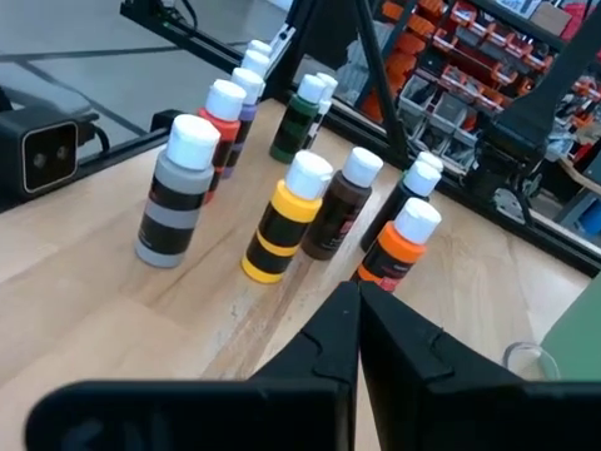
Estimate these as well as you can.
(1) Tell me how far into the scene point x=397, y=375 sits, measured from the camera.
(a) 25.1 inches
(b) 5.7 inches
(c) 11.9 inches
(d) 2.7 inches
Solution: d
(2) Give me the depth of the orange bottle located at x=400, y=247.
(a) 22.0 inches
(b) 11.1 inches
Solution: b
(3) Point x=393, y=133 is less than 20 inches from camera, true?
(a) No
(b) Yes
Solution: a
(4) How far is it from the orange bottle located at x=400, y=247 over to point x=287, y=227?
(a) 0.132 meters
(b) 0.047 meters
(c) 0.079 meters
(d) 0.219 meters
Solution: c
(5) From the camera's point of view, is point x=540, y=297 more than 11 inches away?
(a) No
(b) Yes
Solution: b
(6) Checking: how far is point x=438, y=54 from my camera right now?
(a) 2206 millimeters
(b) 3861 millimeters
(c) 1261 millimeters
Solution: a
